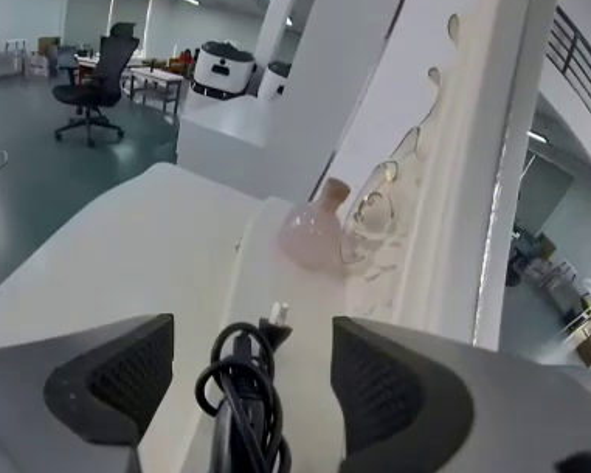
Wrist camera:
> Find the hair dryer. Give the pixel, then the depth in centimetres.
No hair dryer in view, so I can't say.
